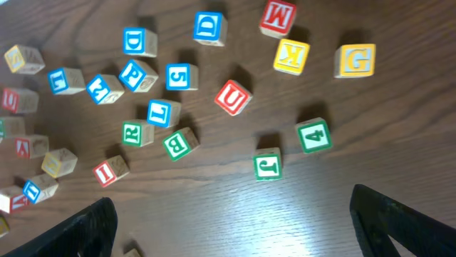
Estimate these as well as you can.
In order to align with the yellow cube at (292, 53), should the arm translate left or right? right
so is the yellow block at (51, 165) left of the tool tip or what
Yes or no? Yes
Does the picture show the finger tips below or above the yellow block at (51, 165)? Below
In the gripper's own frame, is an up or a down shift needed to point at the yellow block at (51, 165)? down
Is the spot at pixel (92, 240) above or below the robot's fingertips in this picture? Below
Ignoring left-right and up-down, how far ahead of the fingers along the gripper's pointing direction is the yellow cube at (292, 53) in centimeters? 17.7
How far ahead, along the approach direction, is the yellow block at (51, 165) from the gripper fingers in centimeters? 21.4
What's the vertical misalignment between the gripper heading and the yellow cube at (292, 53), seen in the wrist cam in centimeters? 4.1 up
